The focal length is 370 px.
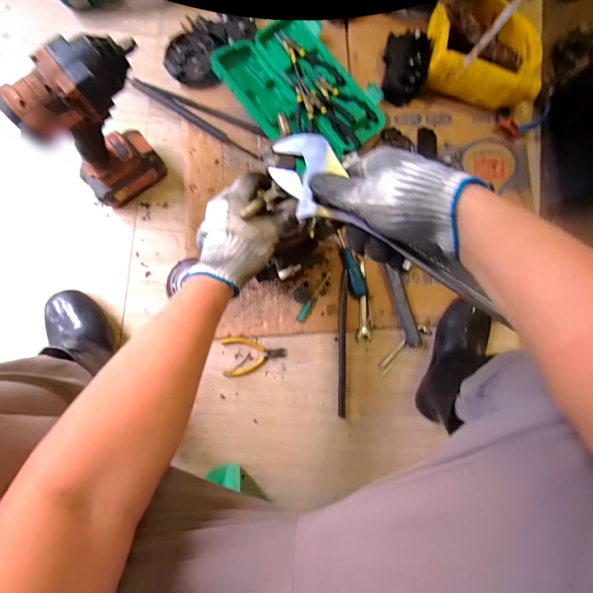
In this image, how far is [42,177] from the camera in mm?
1147

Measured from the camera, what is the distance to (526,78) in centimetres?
65.9

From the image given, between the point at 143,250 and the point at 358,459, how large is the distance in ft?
1.855

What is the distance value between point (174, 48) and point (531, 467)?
0.845 metres

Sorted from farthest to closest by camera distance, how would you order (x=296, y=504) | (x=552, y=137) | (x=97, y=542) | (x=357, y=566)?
1. (x=552, y=137)
2. (x=296, y=504)
3. (x=357, y=566)
4. (x=97, y=542)

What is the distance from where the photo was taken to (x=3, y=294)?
117.0 cm

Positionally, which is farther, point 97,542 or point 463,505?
point 463,505

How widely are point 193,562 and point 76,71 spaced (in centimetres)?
52.2

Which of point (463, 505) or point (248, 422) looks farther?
point (248, 422)

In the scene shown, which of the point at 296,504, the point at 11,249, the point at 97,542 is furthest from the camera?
the point at 11,249

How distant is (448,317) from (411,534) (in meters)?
0.458

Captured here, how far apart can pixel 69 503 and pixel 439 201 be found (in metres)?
0.318

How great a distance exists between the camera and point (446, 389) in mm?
631

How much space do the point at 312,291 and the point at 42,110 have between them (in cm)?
47.3

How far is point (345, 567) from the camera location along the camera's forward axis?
291mm

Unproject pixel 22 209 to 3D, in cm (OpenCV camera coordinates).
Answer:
(-85.6, -27.1, 114.8)

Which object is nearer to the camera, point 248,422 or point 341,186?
point 341,186

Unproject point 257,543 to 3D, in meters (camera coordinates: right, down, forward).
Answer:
(-0.033, 0.209, 0.312)

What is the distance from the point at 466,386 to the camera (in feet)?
1.696

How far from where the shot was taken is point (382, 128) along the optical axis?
709mm

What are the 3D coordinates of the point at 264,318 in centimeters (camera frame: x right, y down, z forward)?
(-5.9, 4.2, 68.6)

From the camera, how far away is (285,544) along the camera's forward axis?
1.012ft

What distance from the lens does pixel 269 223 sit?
382mm
